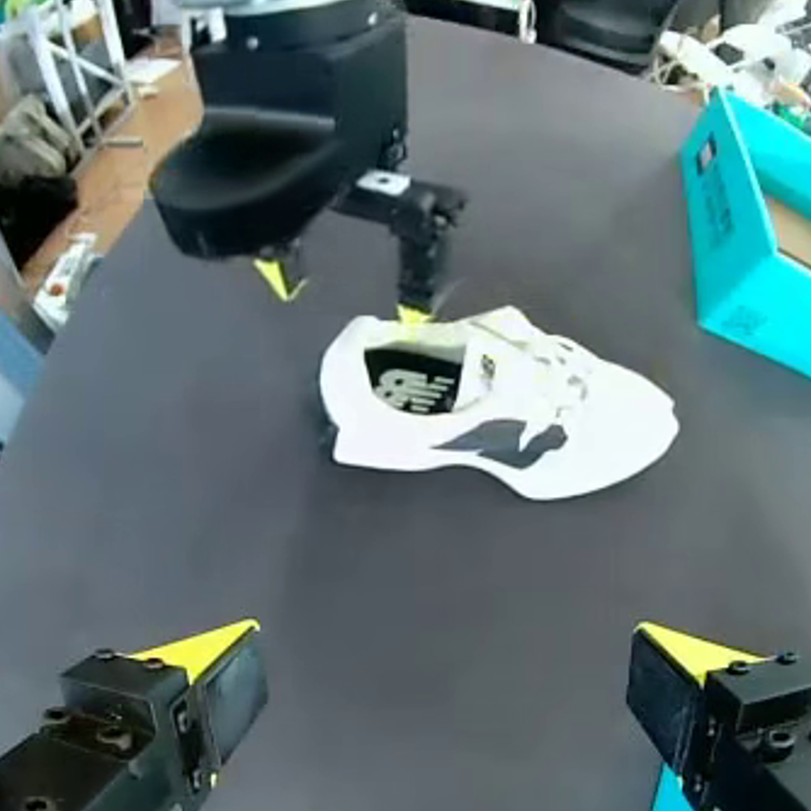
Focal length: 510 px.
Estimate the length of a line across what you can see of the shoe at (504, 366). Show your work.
Real size ≈ 12.3 cm
Edge pixels: (485, 470), (515, 308)
Size in the image = √((515 - 485)² + (470 - 308)²) = 165 px
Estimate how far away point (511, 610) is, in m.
0.379
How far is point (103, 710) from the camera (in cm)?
6.1
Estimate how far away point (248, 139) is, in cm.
15.6
